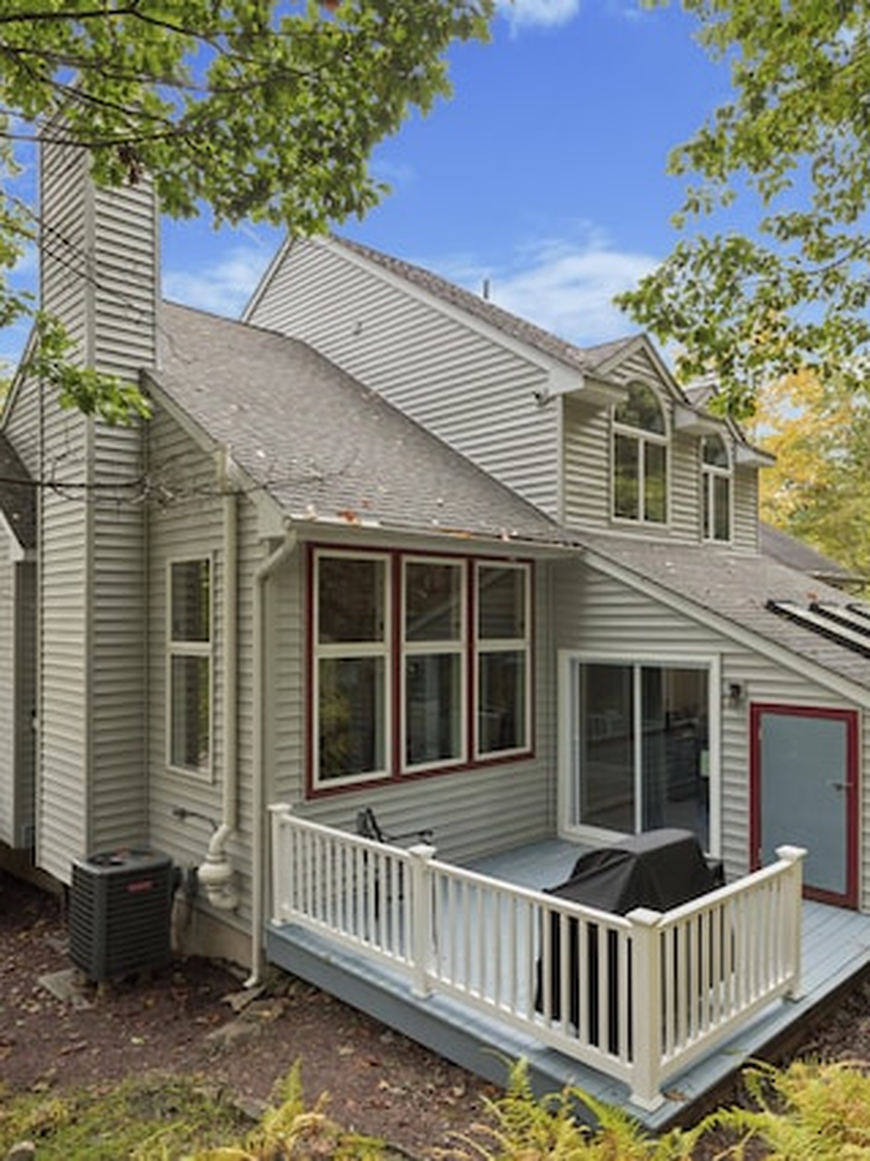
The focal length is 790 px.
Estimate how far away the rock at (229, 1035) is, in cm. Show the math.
Edges: (207, 1047), (257, 1022)
Real size ≈ 39.4 cm
Apparent size = √((257 − 207)² + (1047 − 1022)²) = 56 px
Distance = focal length × real size ÷ apparent size = 790 × 39.4 ÷ 56 = 555.8 cm
